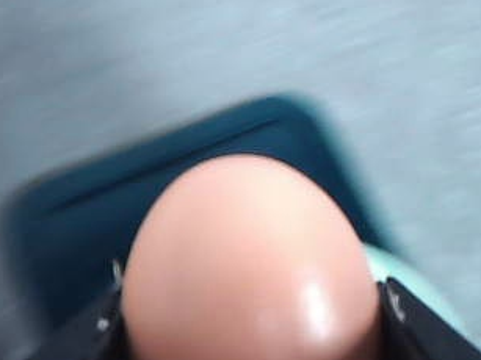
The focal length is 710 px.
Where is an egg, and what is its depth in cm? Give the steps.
Position in the image: (253, 301)
Edge pixels: (127, 331), (379, 331)
Apparent size = 379 - 127 = 252 px
Physical size ≈ 3.9 cm
Distance from the camera = focal length * physical size / apparent size = 710 * 3.9 / 252 = 11.0 cm
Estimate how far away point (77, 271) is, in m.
0.316
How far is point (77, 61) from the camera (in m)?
0.362
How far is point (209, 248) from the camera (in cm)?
10.7
